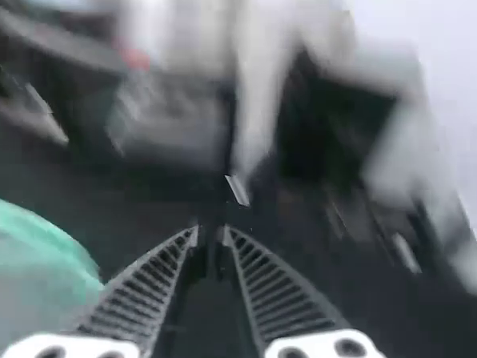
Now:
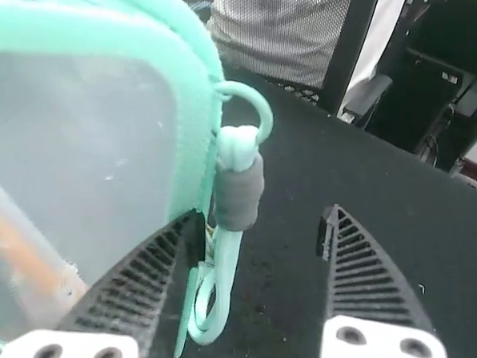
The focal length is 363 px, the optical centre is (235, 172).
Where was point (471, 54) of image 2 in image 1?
[350, 105]
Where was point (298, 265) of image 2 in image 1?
[208, 321]
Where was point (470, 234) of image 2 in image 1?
[329, 269]
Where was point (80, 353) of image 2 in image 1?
on the gripper
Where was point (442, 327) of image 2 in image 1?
hidden
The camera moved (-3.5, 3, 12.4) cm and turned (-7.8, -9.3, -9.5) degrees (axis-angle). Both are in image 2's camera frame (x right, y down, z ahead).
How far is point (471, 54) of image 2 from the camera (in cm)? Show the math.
Same point in image 1: (350, 105)
Lens distortion: small
Corrected for the turn = (350, 105) rotated by (7.8, 9.3, 9.5) degrees = (439, 73)
Parallax in x = 439 - 471 = -32 px
Pixels from centre = 439 - 235 = 204 px
Depth = (focal length × move right - pixels from centre × move ahead) / parallax = (363 × (-3.5) - 204 × 12.4) / (-32) = (-1270.5 - 2529.6) / (-32) = -3800.1 / (-32) = 118.8 cm
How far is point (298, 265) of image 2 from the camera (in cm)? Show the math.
Same point in image 1: (208, 321)
Lens distortion: small
Corrected for the turn = (208, 321) rotated by (7.8, 9.3, 9.5) degrees = (248, 264)
Parallax in x = 248 - 298 = -50 px
Pixels from centre = 248 - 235 = 13 px
Depth = (focal length × move right - pixels from centre × move ahead) / parallax = (363 × (-3.5) - 13 × 12.4) / (-50) = (-1270.5 - 161.2) / (-50) = -1431.7 / (-50) = 28.6 cm
